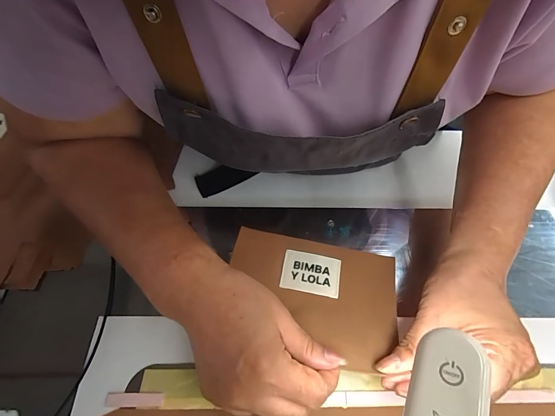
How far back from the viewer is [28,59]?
0.699 feet

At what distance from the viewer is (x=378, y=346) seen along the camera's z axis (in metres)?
0.260

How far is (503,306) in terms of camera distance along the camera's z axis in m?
0.213

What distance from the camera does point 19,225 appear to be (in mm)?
350

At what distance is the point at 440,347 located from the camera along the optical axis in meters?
0.140

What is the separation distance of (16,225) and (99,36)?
10.73 inches

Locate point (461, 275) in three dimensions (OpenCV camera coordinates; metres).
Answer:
(0.137, 0.051, 0.230)

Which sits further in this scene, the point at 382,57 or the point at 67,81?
the point at 67,81

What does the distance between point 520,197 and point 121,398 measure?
37.5cm

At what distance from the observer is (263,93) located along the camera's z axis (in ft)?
0.742

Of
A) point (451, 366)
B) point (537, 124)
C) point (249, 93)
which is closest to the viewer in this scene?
point (451, 366)

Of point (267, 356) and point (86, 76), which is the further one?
point (86, 76)

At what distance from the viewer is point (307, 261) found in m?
0.325

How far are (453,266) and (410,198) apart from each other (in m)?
0.178

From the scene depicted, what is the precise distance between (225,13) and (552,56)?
24.4cm

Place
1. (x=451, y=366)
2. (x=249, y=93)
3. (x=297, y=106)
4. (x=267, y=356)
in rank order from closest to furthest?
1. (x=451, y=366)
2. (x=267, y=356)
3. (x=249, y=93)
4. (x=297, y=106)

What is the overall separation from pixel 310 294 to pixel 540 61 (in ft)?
0.886

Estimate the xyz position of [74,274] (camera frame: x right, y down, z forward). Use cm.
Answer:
(-25.0, 8.2, 38.0)

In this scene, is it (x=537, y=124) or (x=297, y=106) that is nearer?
(x=297, y=106)

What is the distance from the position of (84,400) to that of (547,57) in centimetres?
45.9

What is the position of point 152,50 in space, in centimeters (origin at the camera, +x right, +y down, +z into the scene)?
(-8.3, -10.5, 20.5)

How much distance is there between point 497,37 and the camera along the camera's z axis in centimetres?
20.1

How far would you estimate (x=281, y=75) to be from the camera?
0.228m
